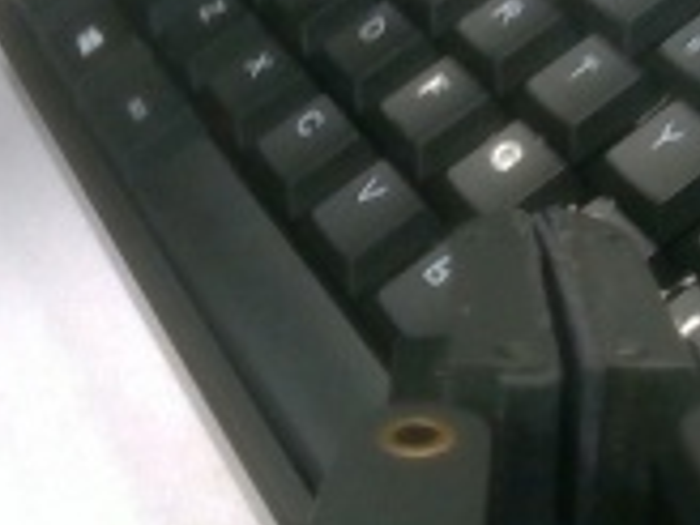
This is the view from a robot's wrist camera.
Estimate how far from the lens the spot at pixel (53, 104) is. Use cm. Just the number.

18.1

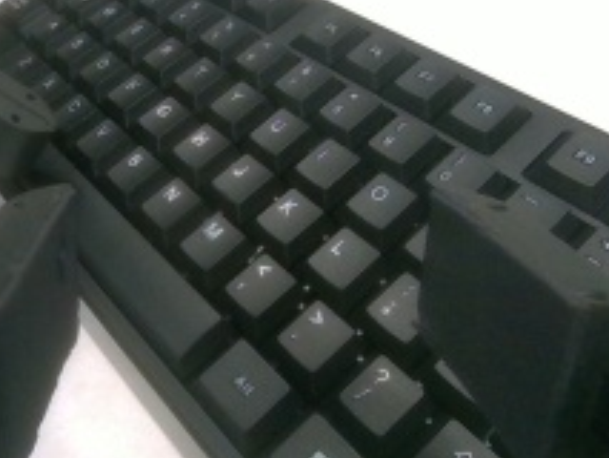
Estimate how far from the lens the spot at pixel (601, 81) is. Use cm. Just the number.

21.1

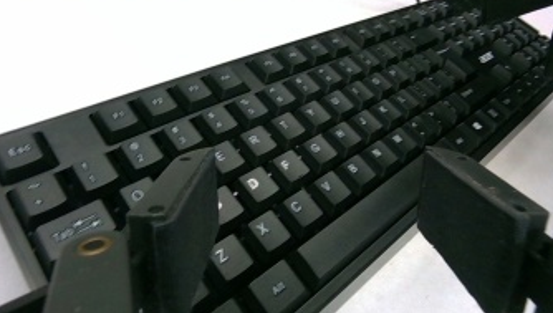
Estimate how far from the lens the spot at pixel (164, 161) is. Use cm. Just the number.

15.3

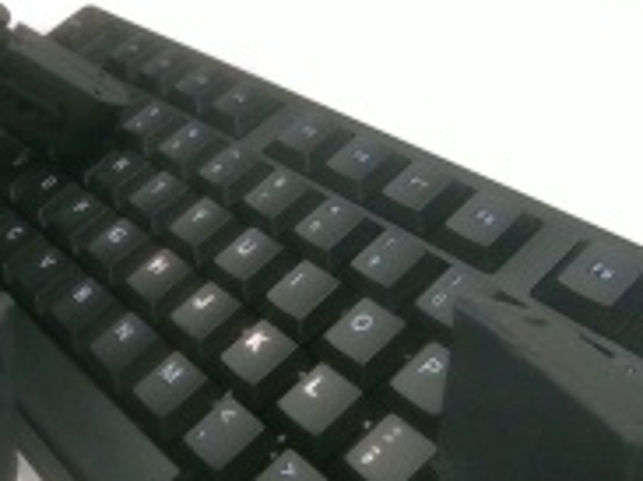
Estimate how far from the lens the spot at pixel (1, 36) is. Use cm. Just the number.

21.5

